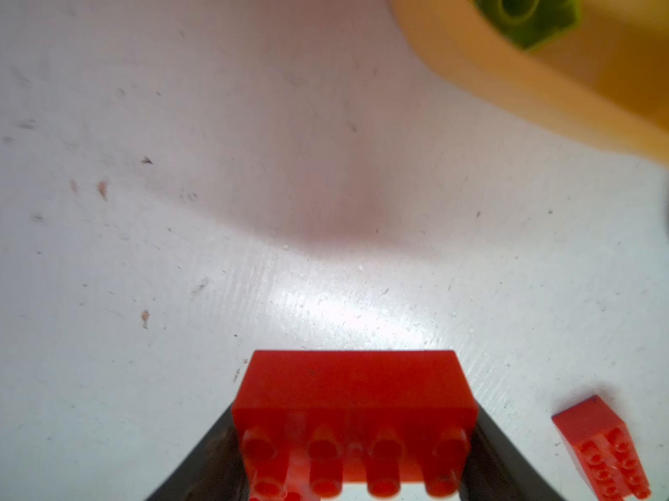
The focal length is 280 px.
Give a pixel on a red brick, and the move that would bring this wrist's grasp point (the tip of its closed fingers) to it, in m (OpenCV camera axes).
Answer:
(354, 391), offset (0.000, -0.014, -0.019)

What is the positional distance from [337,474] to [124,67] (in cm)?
15.8

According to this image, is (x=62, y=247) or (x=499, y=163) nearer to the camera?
(x=499, y=163)

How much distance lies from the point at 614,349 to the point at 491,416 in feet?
0.266

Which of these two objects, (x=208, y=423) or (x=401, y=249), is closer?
(x=401, y=249)

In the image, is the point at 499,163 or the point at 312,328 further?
the point at 312,328

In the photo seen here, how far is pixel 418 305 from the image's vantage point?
5.91 inches

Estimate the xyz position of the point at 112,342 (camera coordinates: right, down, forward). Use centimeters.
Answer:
(-12.1, 4.7, 16.3)

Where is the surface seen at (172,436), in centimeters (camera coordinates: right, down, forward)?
(-10.1, 10.9, 18.5)

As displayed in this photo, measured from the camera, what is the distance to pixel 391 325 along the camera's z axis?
155 mm

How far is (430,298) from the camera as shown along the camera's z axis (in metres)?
0.149

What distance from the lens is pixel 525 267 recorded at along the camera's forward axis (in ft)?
0.463

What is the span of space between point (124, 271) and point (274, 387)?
0.116 metres

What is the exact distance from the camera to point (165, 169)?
0.430 feet

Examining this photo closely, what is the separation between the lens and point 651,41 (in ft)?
0.339

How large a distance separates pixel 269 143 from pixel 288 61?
31 mm

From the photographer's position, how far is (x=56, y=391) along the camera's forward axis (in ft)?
0.574

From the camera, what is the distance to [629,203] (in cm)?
12.8
